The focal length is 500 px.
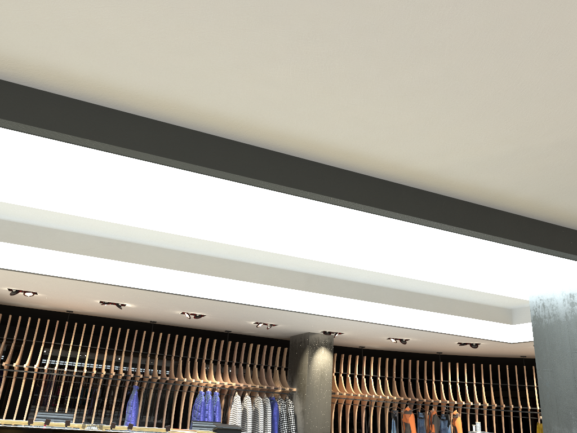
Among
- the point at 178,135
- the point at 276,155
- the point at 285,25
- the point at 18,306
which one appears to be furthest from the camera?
the point at 18,306

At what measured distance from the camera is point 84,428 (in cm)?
588

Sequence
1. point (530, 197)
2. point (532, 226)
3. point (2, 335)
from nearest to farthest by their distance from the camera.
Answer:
point (530, 197)
point (532, 226)
point (2, 335)

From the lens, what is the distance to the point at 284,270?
20.8 feet

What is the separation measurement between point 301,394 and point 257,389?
112cm

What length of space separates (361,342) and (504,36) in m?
11.2

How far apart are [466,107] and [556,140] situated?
0.69 m

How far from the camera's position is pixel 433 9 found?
2130mm

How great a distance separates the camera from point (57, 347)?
16568 millimetres

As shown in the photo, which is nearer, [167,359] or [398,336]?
[398,336]

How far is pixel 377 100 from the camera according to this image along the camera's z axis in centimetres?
277

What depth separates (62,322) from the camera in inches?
552

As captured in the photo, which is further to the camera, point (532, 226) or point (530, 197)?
point (532, 226)

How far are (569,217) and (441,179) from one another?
133 centimetres

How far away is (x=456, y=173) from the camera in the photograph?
354cm

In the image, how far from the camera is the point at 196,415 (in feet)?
34.4

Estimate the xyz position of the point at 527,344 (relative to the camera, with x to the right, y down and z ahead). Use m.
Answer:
(5.19, 2.96, 10.86)

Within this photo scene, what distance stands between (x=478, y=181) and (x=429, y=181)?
348 millimetres

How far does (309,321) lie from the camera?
1009cm

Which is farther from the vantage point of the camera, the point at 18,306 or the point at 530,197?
the point at 18,306

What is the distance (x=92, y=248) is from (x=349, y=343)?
888 centimetres

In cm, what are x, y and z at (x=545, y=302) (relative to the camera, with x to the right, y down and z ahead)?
(279, 103, 542)

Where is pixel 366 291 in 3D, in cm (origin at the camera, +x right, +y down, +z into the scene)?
(105, 112, 670)
